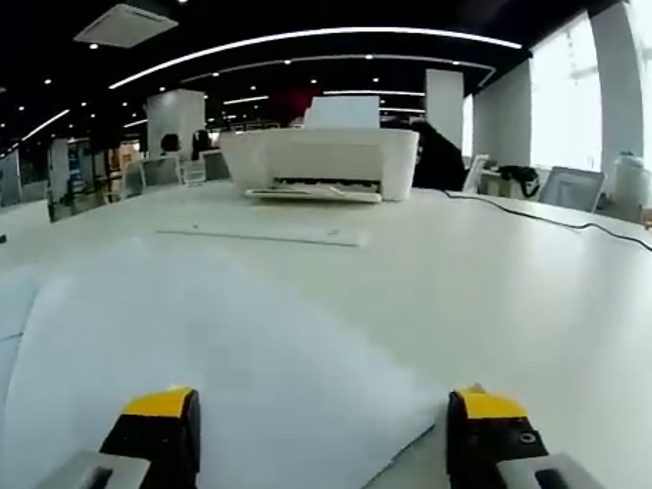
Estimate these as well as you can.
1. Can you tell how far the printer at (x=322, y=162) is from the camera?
That's 62.6 centimeters.
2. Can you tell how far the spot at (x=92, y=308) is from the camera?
That's 17.8 centimeters.
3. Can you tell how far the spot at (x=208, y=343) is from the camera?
That's 15.4 centimeters.
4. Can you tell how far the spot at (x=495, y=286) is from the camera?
That's 22.5 centimeters.
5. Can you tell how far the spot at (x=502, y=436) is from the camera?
That's 6.5 centimeters.
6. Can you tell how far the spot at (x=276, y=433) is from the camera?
That's 9.9 centimeters.
